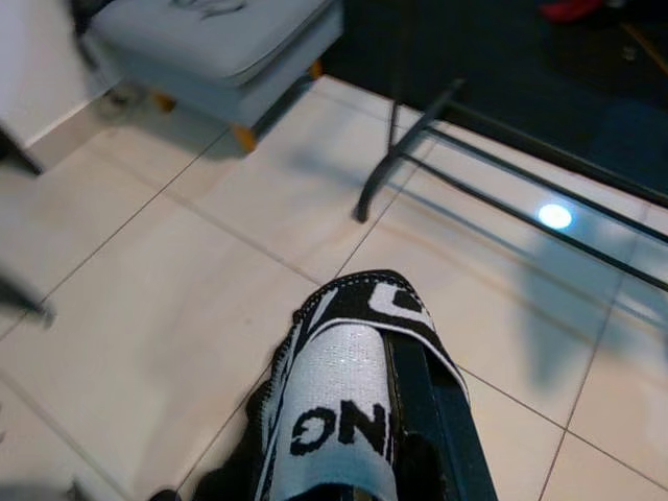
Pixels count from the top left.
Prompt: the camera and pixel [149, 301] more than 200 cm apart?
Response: No

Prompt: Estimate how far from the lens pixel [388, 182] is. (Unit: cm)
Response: I'd say 112.3 cm.

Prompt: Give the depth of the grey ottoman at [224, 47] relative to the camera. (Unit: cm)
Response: I'd say 90.5 cm.

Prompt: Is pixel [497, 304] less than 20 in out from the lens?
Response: No

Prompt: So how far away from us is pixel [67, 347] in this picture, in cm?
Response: Looks like 90.8 cm.

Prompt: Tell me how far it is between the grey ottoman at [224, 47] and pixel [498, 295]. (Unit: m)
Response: Straight line: 0.804 m.

